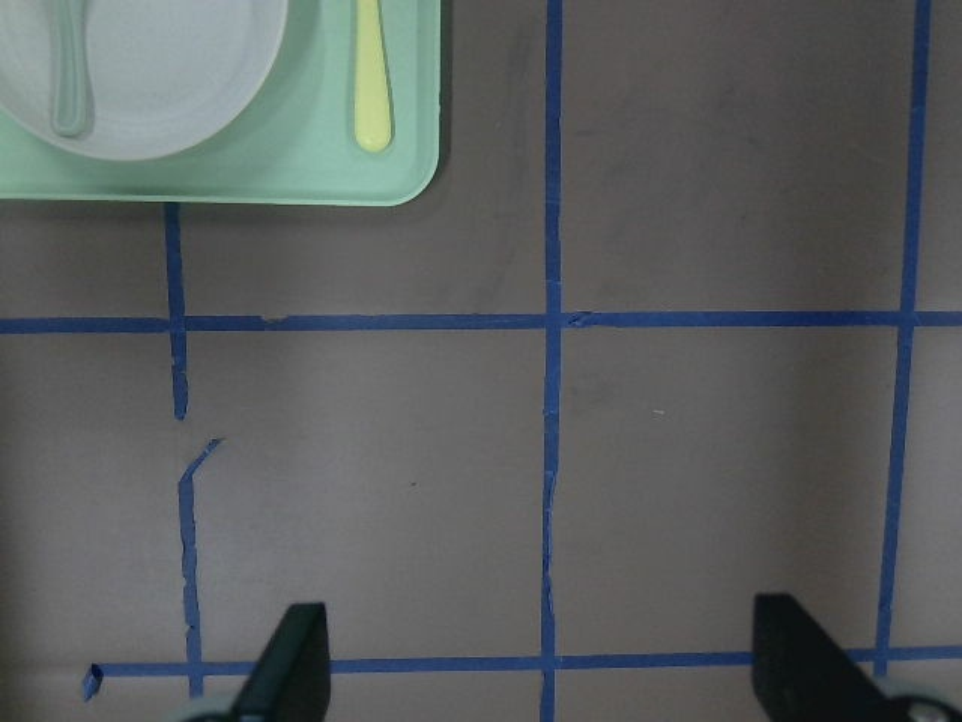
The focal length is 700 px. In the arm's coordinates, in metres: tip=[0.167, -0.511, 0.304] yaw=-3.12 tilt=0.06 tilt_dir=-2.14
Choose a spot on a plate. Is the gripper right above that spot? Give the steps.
Plate: at (178, 66)
Where the gripper would land: (490, 426)
Error right in the image ≈ -0.189 m
Error up in the image ≈ 0.231 m
Image right, in the arm's axes = (cos(yaw), sin(yaw)) = (cos(-3.12), sin(-3.12)) = (-1.000, -0.022)
Image up, in the arm's axes = (-sin(yaw), cos(yaw)) = (0.022, -1.000)
Move = error right × image right + error up × image up = -0.189 × (-1.000, -0.022) + 0.231 × (0.022, -1.000) = (0.194, -0.227) m
Target = tip + move = (0.167, -0.511) + (0.194, -0.227) = (0.361, -0.738) m
Length of the move = √(0.194² + (-0.227)²) = 0.299 m
Lined up (within 0.02 m)? 0.299 ≥ 0.02, so no
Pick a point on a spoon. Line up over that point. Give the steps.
Spoon: at (71, 97)
Where the gripper would land: (490, 426)
Error right in the image ≈ -0.254 m
Error up in the image ≈ 0.214 m
Image right, in the arm's axes = (cos(yaw), sin(yaw)) = (cos(-3.12), sin(-3.12)) = (-1.000, -0.022)
Image up, in the arm's axes = (-sin(yaw), cos(yaw)) = (0.022, -1.000)
Move = error right × image right + error up × image up = -0.254 × (-1.000, -0.022) + 0.214 × (0.022, -1.000) = (0.259, -0.208) m
Target = tip + move = (0.167, -0.511) + (0.259, -0.208) = (0.426, -0.719) m
Length of the move = √(0.259² + (-0.208)²) = 0.332 m
Lined up before moving (within 0.02 m)? 0.332 ≥ 0.02, so no
